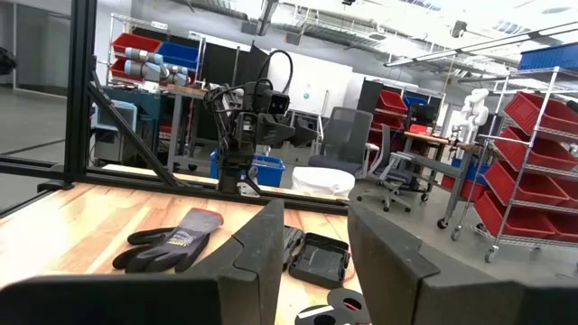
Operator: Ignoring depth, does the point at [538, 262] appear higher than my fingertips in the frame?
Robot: No.
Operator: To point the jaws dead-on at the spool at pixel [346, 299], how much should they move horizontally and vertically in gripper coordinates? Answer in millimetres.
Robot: Right: 64 mm and down: 254 mm.
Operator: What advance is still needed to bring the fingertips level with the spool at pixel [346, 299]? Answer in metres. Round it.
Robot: About 0.21 m.
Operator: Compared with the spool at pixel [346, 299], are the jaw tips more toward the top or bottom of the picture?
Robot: Top.
